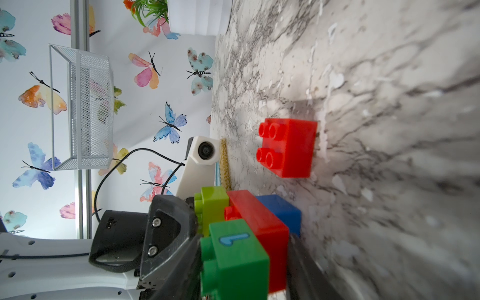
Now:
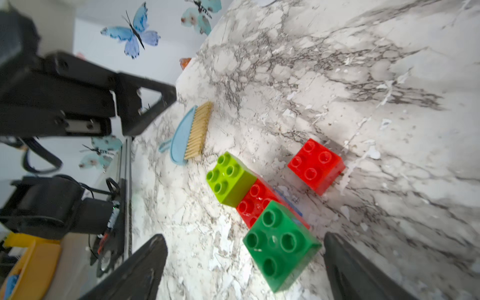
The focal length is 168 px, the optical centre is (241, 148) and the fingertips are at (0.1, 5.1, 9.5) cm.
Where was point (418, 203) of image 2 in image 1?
[423, 105]
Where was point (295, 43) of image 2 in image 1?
[247, 37]
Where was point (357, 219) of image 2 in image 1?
[355, 188]
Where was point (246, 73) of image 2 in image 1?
[232, 95]
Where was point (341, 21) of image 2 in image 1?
out of view
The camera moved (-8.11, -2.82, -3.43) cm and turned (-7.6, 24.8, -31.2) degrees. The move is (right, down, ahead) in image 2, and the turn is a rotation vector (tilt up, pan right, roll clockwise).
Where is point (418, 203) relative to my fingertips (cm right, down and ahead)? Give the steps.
Same point in image 1: (423, 105)
Lens distortion: small
With the camera's turn undone = (423, 105) rotated by (7.6, -24.8, 31.2) degrees = (315, 155)
Parallax in x = 315 - 418 = -103 px
Pixels from centre = 315 - 241 = 74 px
Depth = (focal length * move right - pixels from centre * move ahead) / parallax = (168 * (-8.11) - 74 * (-3.43)) / (-103) = (-1362.48 - (-253.82)) / (-103) = -1108.66 / (-103) = 10.8 cm
Right of the camera ≈ 11.4 cm
Down from the camera ≈ 3.3 cm
Offset = (right, down, depth) - fingertips = (11.4, 3.3, 10.8) - (0.1, 5.1, 9.5) = (11.3, -1.8, 1.3) cm
Between the fingers? no
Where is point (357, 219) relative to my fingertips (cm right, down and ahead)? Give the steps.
Same point in image 1: (355, 188)
Lens distortion: small
With the camera's turn undone = (355, 188) rotated by (7.6, -24.8, 31.2) degrees = (246, 188)
Parallax in x = 246 - 357 = -111 px
Pixels from centre = 246 - 241 = 5 px
Depth = (focal length * move right - pixels from centre * move ahead) / parallax = (168 * (-8.11) - 5 * (-3.43)) / (-111) = (-1362.48 - (-17.15)) / (-111) = -1345.33 / (-111) = 12.1 cm
Right of the camera ≈ 8.3 cm
Down from the camera ≈ 4.7 cm
Offset = (right, down, depth) - fingertips = (8.3, 4.7, 12.1) - (0.1, 5.1, 9.5) = (8.2, -0.4, 2.6) cm
Between the fingers? no
